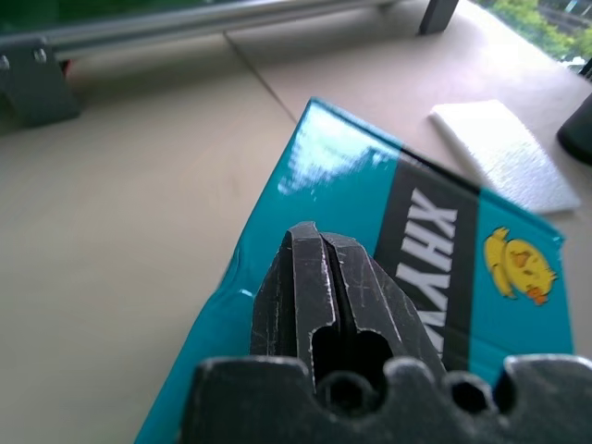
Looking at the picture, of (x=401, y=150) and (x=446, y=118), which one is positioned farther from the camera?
(x=446, y=118)

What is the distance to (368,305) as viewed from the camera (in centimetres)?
6.6

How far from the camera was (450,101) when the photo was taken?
0.396m

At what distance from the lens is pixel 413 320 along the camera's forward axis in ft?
0.214

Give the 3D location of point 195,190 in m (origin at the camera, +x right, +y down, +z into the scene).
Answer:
(-0.072, -0.024, 0.277)

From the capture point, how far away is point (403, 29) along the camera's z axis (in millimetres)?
485

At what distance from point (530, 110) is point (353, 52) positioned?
21.0 centimetres

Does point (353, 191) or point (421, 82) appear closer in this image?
point (353, 191)

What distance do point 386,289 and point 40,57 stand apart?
309mm

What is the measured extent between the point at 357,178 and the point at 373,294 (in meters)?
0.098

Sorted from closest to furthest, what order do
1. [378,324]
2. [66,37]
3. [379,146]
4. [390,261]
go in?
[378,324], [390,261], [379,146], [66,37]

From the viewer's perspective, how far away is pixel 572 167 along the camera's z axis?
1.146 feet

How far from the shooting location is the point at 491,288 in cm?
14.7

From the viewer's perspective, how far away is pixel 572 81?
0.458 m

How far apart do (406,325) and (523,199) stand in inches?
11.90

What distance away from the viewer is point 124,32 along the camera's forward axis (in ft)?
0.957

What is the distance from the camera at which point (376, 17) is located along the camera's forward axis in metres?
0.493

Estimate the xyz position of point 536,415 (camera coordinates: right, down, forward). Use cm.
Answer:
(3.5, 2.7, 5.1)

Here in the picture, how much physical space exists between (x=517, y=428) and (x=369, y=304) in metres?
0.027

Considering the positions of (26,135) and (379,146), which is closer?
(379,146)

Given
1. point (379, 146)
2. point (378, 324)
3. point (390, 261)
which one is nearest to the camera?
point (378, 324)

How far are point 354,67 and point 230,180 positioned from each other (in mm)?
225

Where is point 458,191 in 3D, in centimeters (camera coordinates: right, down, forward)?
(7.9, -1.4, 17.1)
